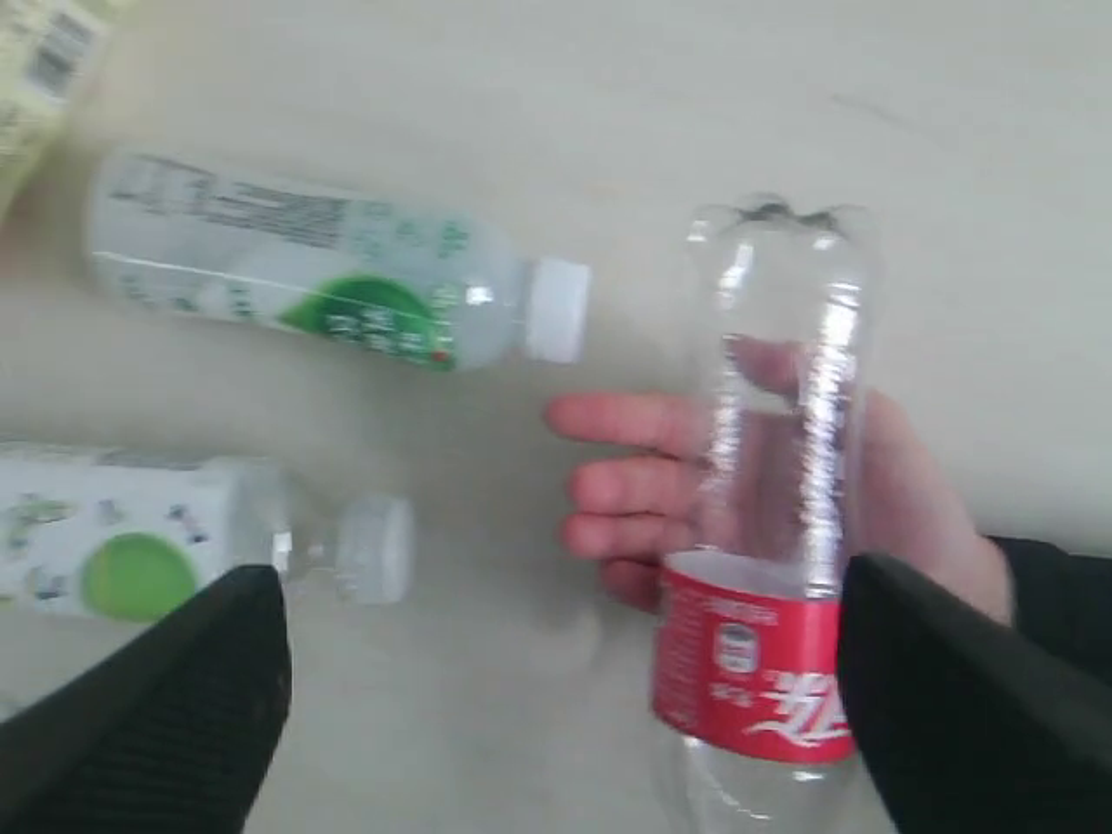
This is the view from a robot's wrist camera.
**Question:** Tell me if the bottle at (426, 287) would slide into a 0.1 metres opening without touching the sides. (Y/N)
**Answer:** Y

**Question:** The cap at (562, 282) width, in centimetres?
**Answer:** 2.2

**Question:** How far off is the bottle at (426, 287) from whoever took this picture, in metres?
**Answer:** 0.292

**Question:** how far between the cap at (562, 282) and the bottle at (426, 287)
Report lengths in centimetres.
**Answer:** 5.2

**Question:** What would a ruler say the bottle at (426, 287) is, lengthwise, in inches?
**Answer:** 6.9

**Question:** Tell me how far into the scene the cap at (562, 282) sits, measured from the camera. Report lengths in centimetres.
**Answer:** 31.6

